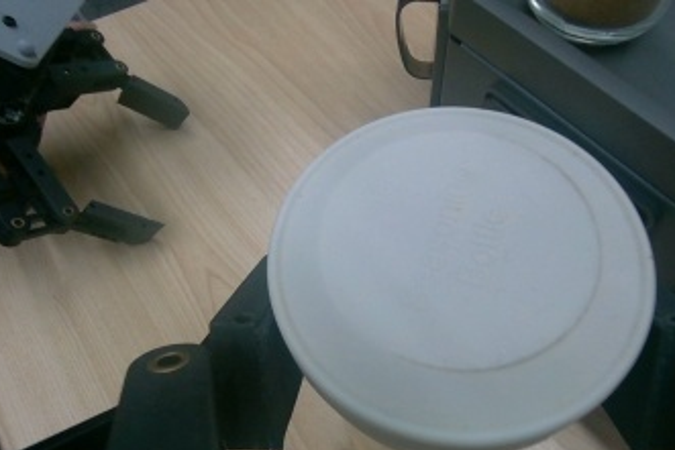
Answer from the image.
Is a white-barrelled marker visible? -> No.
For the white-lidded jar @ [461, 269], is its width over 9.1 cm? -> No.
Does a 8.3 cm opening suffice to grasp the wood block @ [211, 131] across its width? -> Not in this picture.
